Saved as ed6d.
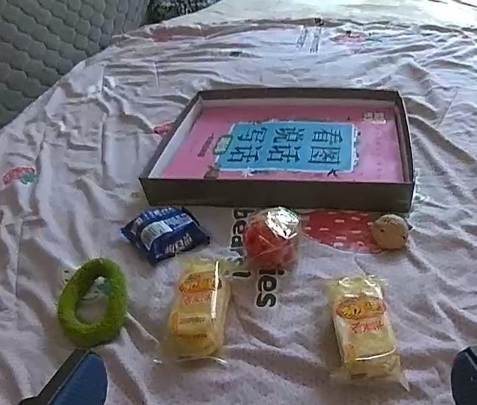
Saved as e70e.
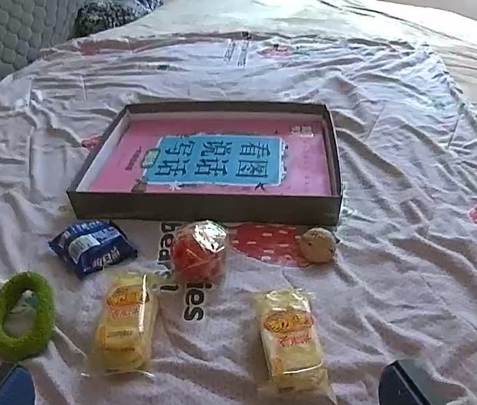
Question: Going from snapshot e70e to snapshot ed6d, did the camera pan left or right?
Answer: left

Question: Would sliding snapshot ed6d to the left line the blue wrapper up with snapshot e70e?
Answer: yes

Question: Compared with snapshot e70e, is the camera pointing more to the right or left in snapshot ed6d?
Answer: left

